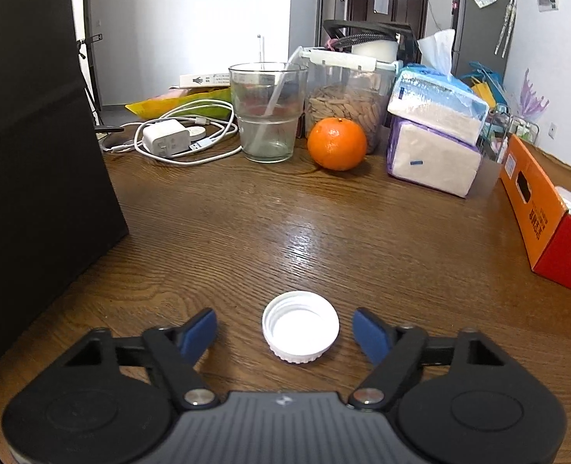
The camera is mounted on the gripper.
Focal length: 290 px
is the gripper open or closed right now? The gripper is open, with a gap between its two fingers.
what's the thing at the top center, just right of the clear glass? It's a round orange fruit, likely an orange or a mandarin.
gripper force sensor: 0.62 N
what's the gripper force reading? The gripper force sensor reads 0.62 N.
If I'm looking through this camera, how far away is the spot at <514, 179>, in cm? Answer in JSON. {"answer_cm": 28.2}
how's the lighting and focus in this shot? Well lit, table in focus, gripper a bit blurry
